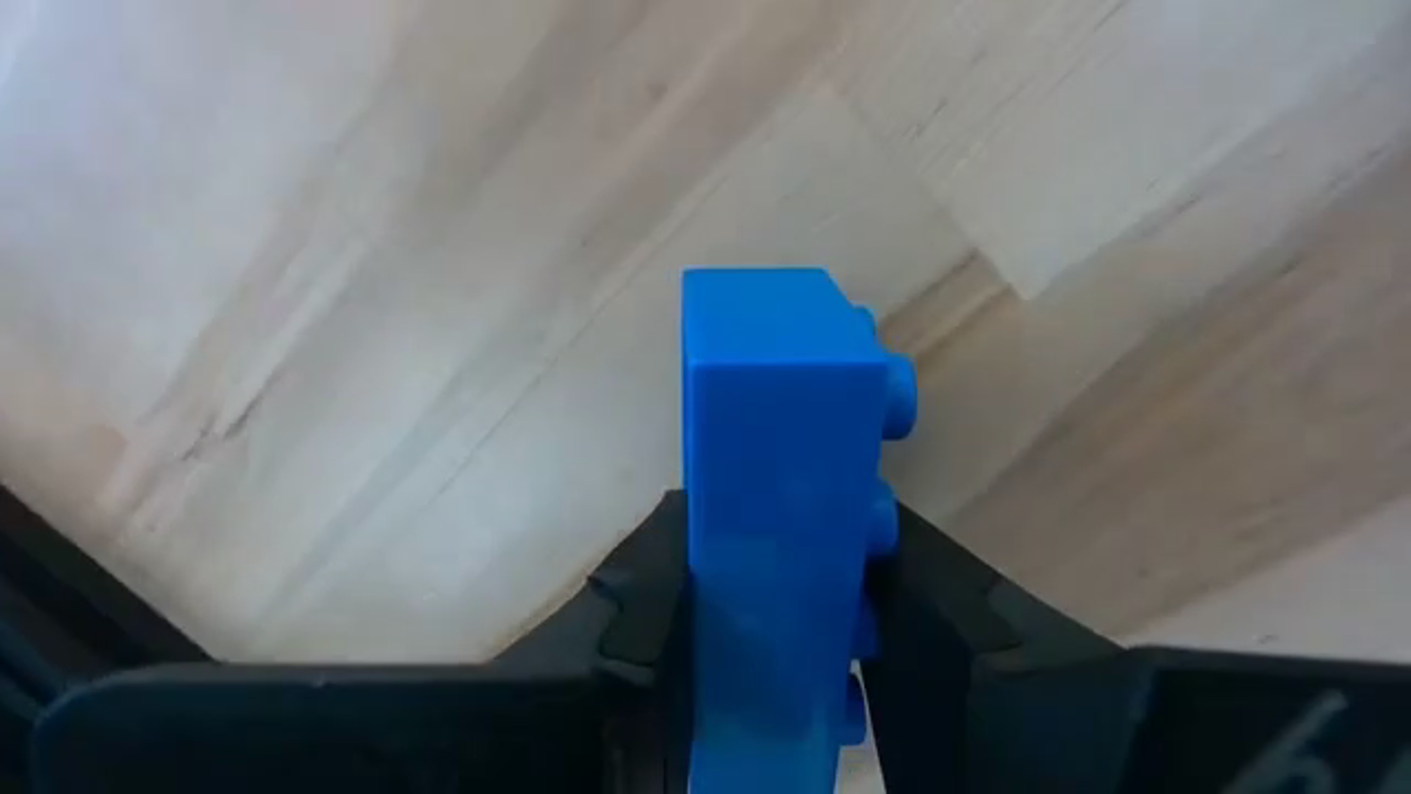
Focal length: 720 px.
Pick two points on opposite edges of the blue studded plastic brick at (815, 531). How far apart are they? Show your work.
Physical size ≈ 2.4 cm
Edge pixels: (688, 531), (894, 531)
Size in pixels = 894 − 688 = 206 px
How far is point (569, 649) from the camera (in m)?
0.06
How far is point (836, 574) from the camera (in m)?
0.08
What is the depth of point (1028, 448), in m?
0.11
